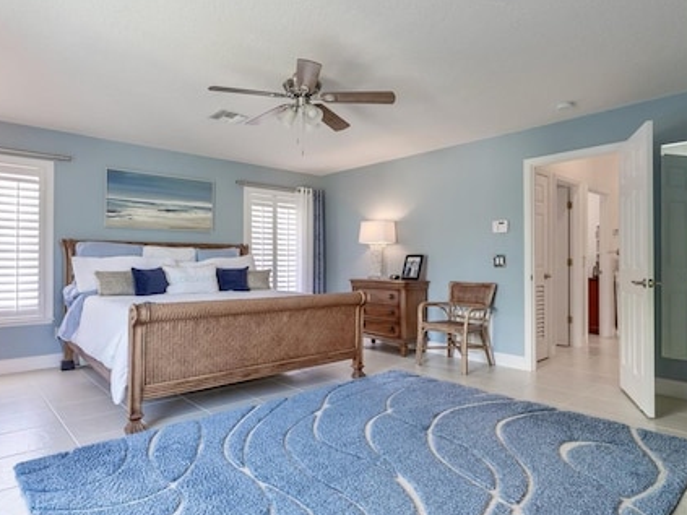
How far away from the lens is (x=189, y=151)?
5.29 metres

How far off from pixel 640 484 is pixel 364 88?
295 cm

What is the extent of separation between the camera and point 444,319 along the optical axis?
5.27m

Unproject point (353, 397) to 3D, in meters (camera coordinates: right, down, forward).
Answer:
(0.07, 1.08, 3.36)

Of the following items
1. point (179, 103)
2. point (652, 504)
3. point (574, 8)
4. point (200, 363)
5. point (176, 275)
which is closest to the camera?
point (652, 504)

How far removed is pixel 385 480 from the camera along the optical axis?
206 cm

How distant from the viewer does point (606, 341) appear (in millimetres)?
5943

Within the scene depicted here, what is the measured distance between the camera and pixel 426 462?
2254 mm

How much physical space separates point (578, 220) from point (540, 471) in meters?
4.32

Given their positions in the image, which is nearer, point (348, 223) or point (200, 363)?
point (200, 363)

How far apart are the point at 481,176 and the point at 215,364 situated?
135 inches

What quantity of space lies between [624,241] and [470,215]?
1631 mm

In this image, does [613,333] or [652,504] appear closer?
[652,504]

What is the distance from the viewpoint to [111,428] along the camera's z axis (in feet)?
9.16

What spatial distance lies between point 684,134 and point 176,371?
14.0 feet

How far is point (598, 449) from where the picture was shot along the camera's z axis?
8.02 ft

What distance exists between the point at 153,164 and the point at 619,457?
507 cm

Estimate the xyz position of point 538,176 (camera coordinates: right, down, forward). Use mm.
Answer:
(2058, -858, 4665)

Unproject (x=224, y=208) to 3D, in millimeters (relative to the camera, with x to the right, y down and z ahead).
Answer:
(-1539, -630, 5662)

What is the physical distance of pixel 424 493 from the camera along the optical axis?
1.95m

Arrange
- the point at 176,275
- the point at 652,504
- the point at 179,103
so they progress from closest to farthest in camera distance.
the point at 652,504 → the point at 179,103 → the point at 176,275

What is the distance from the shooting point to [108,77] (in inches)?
124
